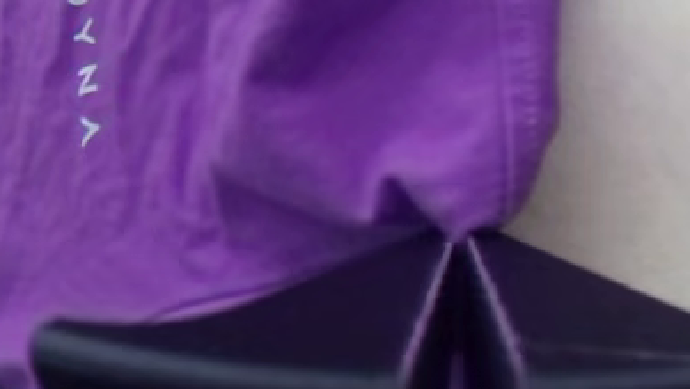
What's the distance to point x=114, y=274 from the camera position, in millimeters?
I'd estimate 180 mm.
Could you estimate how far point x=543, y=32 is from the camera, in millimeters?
Close to 104 mm.
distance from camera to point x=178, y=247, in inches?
That's 6.5 in.
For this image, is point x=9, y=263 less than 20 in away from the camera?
yes
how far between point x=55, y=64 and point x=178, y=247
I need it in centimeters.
Roughly 7.4 cm in a straight line.
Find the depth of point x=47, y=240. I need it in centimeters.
Maybe 19.3 cm.
